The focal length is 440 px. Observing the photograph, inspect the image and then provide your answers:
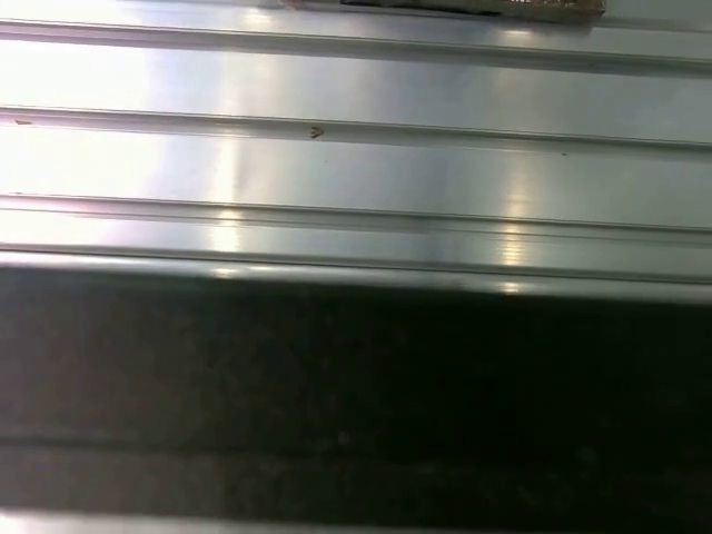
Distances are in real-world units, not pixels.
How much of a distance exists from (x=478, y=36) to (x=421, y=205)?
0.274 ft

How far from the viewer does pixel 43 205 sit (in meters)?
0.196

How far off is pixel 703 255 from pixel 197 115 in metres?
0.237

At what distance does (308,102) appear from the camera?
202 mm

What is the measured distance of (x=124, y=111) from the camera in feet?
0.657

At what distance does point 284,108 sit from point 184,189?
0.193 feet

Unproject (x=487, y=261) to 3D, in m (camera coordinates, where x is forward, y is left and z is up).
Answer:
(0.196, -0.060, 0.004)

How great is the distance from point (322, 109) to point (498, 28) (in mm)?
91

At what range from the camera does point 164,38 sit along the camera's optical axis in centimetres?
20.1

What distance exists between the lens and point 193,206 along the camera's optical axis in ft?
0.652

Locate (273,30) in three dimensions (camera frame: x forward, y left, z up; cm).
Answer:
(20.1, 3.7, 11.1)

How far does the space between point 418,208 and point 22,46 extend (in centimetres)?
19.6

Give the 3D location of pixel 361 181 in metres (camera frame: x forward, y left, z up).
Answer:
(0.201, -0.004, 0.041)

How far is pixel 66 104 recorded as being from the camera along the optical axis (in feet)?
0.654

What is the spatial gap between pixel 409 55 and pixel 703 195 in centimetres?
15.0

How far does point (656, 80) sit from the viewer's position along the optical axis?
0.669 feet

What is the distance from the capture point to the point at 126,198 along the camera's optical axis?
197 mm

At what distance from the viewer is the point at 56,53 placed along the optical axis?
20.0cm
